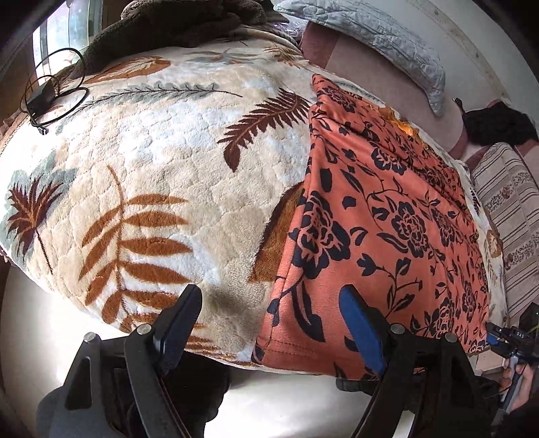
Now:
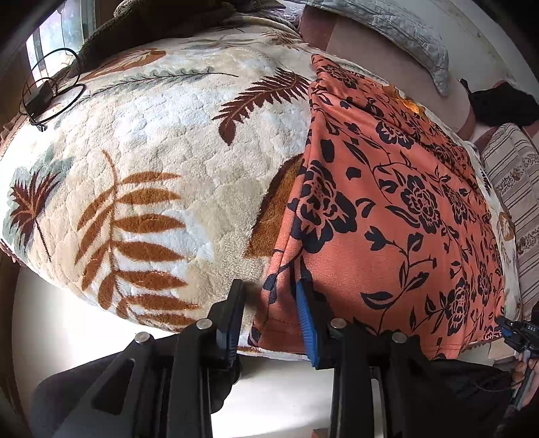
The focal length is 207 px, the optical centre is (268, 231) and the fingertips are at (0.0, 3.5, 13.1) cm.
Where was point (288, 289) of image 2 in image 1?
[290, 313]
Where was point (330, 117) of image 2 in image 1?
[329, 144]
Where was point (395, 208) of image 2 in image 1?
[386, 235]
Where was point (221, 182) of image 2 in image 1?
[226, 210]
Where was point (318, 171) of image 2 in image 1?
[318, 202]
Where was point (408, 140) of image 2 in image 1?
[401, 166]
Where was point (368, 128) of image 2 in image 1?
[363, 154]
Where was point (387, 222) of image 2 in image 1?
[378, 249]
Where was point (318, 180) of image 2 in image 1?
[317, 211]
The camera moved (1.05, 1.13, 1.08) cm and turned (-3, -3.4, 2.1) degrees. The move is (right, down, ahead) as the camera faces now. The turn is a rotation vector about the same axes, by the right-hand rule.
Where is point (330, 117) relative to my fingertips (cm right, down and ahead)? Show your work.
Same point in image 1: (329, 144)
Lens distortion: too large to triangulate
Estimated depth ≈ 19.9 cm
Right of the camera ≈ 6.9 cm
Down from the camera ≈ -12.7 cm
Offset = (right, down, depth) − fingertips = (6.9, -12.7, 19.9) − (0.0, 3.5, 13.1) = (6.9, -16.2, 6.8) cm
Between the fingers? no
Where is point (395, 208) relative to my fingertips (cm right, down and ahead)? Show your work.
Same point in image 1: (386, 235)
Lens distortion: too large to triangulate
Estimated depth ≈ 16.6 cm
Right of the camera ≈ 11.8 cm
Down from the camera ≈ -2.2 cm
Offset = (right, down, depth) − fingertips = (11.8, -2.2, 16.6) − (0.0, 3.5, 13.1) = (11.8, -5.7, 3.5) cm
Between the fingers? no
